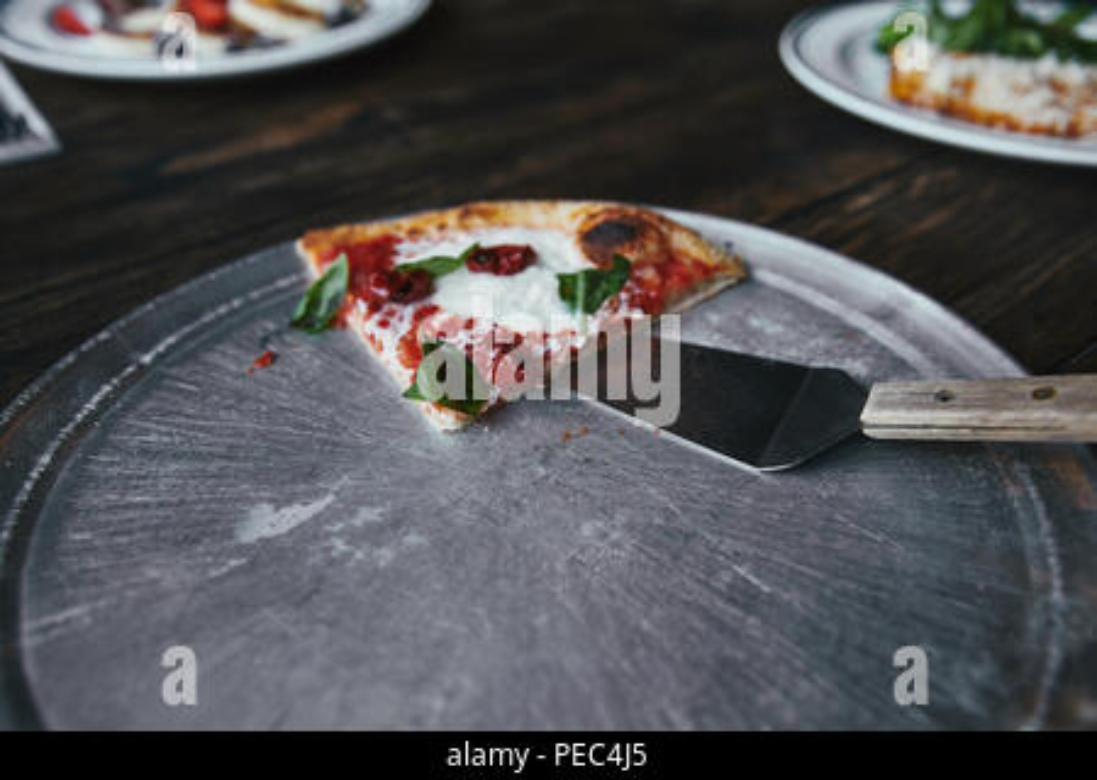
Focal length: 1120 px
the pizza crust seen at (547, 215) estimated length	15.5 cm.
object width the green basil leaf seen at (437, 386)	2.3 cm.
